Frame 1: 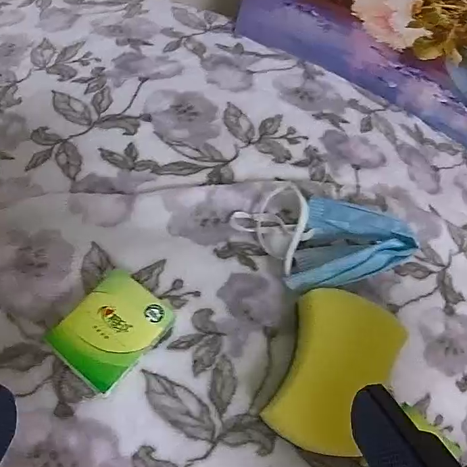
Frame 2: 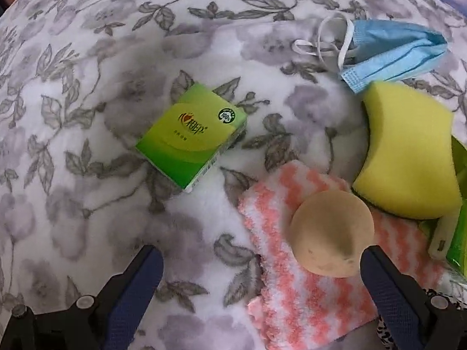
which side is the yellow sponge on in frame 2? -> Right.
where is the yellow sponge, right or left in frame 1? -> Right.
